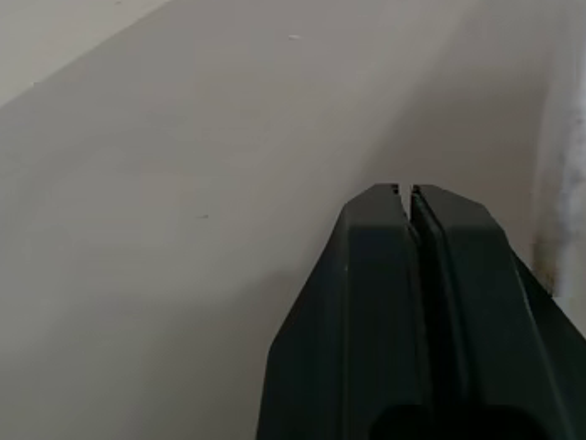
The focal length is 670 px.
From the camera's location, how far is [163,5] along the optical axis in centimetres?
26.2

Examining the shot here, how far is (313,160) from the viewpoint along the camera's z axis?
0.191 metres

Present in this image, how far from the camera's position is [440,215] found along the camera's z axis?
0.254 feet

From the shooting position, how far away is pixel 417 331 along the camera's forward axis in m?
0.064

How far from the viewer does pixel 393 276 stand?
0.226 ft

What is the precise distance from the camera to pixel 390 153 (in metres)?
0.188

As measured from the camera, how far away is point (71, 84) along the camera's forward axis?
0.229m

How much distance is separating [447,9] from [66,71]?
0.141 metres

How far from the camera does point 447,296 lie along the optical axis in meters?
0.067

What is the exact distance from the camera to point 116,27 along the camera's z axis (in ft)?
0.831

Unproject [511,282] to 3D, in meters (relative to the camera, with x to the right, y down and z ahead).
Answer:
(0.022, 0.007, 0.067)

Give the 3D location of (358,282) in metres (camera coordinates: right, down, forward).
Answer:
(0.007, 0.006, 0.068)

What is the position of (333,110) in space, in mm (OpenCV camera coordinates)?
(13, -35, 206)
